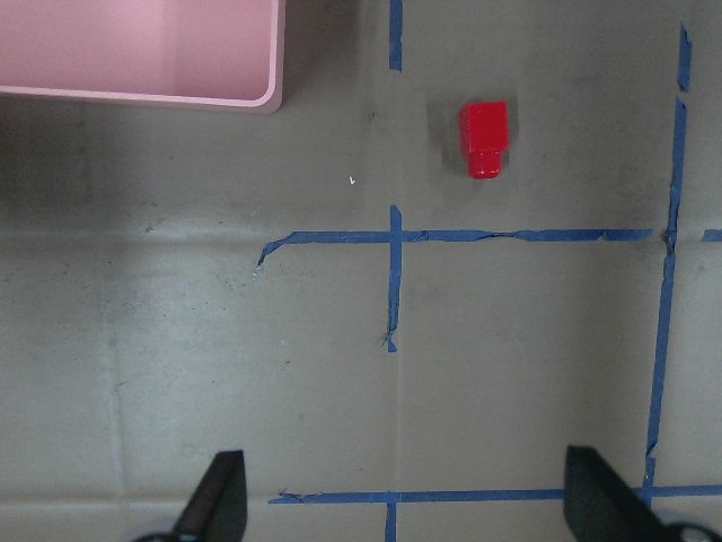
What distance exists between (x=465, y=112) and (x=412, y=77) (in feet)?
0.180

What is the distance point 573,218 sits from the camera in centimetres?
45.0

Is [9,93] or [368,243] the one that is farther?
[368,243]

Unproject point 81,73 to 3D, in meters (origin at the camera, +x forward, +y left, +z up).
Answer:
(0.418, 0.230, 0.156)

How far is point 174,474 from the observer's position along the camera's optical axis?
1.557 feet

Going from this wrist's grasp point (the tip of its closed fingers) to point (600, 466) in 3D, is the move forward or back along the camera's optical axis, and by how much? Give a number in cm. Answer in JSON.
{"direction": "back", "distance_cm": 2.9}

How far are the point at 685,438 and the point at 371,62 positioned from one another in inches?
17.47

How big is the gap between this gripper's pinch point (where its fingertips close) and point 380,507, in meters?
0.365

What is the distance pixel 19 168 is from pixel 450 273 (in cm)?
37.1

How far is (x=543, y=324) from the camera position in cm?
46.4

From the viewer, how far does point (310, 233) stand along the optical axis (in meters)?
0.444

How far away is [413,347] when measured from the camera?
46.3 cm

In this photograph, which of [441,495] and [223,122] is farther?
[441,495]

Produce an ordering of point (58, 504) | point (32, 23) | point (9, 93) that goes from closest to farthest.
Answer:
point (9, 93) → point (32, 23) → point (58, 504)

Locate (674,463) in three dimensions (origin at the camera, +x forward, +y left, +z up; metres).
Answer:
(0.489, -0.289, -0.185)

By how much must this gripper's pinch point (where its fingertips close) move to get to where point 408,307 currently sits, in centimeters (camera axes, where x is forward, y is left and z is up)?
(29.8, -2.5, 2.5)

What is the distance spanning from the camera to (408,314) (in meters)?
0.458

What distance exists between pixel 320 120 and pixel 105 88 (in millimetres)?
175

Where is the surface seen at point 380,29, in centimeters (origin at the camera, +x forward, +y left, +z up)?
(42.1, -1.0, 19.2)

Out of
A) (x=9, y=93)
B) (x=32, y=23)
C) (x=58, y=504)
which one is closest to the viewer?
(x=9, y=93)

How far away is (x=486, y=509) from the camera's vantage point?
490 mm

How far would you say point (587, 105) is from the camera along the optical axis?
436mm

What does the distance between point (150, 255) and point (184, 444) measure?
6.81 inches

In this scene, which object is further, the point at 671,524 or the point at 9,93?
the point at 671,524

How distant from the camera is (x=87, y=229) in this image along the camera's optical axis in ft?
1.437

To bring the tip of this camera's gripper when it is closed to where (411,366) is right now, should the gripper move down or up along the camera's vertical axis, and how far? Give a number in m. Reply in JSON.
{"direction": "down", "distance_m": 0.028}

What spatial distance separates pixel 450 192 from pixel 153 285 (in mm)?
266
